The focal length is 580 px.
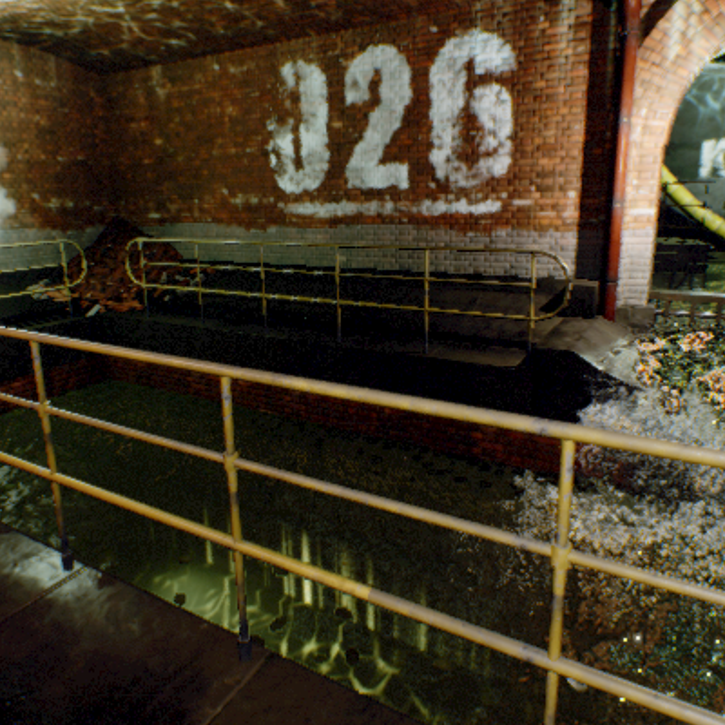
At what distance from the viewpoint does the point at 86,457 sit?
10.1 m

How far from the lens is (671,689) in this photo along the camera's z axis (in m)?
6.95

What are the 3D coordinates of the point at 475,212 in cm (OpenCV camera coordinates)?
(168, -227, 864)

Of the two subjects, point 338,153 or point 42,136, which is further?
point 42,136

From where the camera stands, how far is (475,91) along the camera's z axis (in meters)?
8.17

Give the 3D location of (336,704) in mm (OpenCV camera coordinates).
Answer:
(-109, 1330, 2356)

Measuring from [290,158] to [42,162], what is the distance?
5.06 m

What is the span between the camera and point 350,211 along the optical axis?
9.65m

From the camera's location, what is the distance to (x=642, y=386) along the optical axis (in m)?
5.98

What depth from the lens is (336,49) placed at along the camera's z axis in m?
9.02

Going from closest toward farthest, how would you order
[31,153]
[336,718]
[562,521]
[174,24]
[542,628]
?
[562,521]
[336,718]
[542,628]
[174,24]
[31,153]

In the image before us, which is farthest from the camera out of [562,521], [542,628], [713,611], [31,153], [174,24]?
[31,153]

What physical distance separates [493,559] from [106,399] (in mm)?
7100

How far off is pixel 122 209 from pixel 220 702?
12014 millimetres

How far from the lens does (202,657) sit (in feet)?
8.48

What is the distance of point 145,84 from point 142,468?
7.50 metres

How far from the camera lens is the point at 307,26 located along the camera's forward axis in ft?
28.9

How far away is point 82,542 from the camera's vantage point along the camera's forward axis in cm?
1033

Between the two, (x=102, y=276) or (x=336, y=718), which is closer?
(x=336, y=718)

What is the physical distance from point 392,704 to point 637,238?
700 cm

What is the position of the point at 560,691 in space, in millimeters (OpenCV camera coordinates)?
(2415, 4001, 7449)

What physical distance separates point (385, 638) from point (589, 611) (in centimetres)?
298

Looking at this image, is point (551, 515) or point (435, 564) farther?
point (435, 564)
